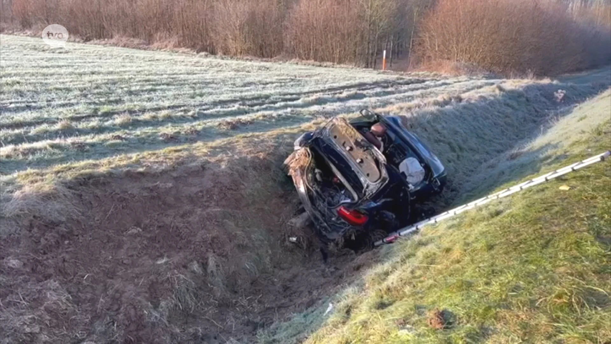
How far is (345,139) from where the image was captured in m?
7.65

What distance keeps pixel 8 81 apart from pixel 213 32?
804 inches

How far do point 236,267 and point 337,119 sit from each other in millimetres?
3010

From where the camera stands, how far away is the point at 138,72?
20344 mm

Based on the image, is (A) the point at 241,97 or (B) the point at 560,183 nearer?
(B) the point at 560,183

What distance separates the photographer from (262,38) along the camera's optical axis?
1336 inches

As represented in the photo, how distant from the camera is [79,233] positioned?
565 centimetres

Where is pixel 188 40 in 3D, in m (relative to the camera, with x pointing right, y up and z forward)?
(-8.75, 9.84, 35.44)

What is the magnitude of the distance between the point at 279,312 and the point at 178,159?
301 cm

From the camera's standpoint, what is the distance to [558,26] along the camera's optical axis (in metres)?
39.4

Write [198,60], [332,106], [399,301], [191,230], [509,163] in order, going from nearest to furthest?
[399,301] → [191,230] → [509,163] → [332,106] → [198,60]

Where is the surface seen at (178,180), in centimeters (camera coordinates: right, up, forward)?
(-189, -13, 702)

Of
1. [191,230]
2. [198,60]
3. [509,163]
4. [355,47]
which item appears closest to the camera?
[191,230]

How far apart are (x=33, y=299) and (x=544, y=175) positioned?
7317 millimetres

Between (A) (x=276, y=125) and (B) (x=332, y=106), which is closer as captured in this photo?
(A) (x=276, y=125)

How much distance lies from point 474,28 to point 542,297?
31.6 m

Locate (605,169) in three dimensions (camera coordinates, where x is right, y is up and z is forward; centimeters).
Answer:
(461, 3, 729)

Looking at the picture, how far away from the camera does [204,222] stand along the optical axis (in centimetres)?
653

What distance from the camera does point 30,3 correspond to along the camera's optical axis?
3981cm

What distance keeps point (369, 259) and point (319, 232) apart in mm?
1004

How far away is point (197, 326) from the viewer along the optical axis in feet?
18.1

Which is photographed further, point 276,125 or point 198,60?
point 198,60

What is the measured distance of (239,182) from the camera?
749 centimetres
